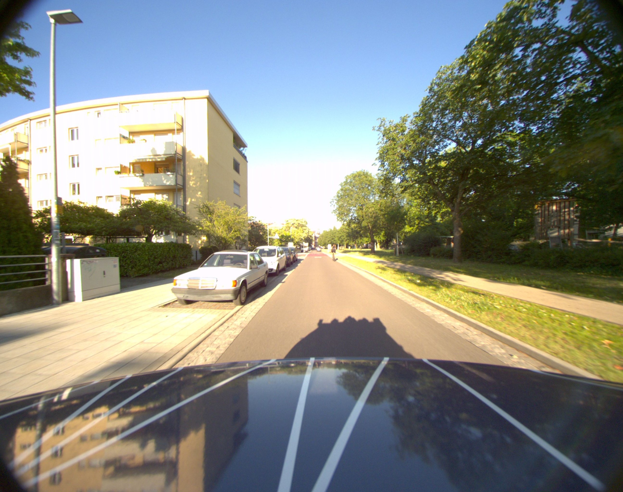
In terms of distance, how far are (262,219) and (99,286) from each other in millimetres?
53333

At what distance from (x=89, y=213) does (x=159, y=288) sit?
8.53 metres

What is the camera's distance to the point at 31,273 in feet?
17.6

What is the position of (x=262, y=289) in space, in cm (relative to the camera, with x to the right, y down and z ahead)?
(-187, 155, 818)

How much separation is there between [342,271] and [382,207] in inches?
756

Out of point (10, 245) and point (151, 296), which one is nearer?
point (10, 245)

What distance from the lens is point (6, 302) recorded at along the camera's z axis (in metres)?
4.54

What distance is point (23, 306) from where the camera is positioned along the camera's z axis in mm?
4790

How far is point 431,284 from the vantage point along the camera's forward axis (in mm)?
8305

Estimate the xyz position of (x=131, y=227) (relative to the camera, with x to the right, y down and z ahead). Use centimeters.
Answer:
(-860, -100, 1040)

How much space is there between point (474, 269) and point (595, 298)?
555 centimetres

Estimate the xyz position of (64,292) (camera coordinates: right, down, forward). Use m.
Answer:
(-6.30, 1.12, 5.54)

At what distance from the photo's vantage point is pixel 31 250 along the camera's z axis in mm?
5488

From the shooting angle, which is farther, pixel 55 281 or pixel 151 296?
pixel 151 296

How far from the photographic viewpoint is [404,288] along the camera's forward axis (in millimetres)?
8073

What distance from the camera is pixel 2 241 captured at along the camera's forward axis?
4.97 m

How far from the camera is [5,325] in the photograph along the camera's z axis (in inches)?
173

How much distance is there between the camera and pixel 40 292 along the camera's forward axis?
5.30m

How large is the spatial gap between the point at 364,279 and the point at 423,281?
2606 mm

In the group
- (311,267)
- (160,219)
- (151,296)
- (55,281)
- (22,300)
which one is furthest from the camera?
(311,267)

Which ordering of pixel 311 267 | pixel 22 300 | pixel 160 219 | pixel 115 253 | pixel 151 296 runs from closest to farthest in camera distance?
pixel 22 300 < pixel 151 296 < pixel 115 253 < pixel 160 219 < pixel 311 267

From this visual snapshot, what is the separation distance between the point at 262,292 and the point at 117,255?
23.4 ft

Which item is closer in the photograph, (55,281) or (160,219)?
(55,281)
